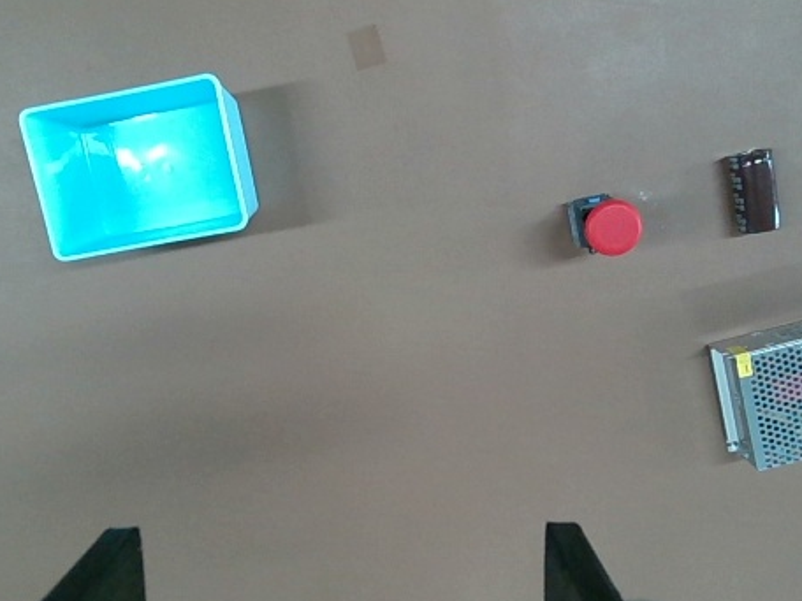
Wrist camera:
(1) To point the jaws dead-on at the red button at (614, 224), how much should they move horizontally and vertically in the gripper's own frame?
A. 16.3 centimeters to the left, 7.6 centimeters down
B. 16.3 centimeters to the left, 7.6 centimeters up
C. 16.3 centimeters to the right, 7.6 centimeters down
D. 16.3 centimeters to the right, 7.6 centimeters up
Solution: D. 16.3 centimeters to the right, 7.6 centimeters up
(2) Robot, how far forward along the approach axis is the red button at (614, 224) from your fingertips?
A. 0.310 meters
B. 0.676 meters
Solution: A. 0.310 meters
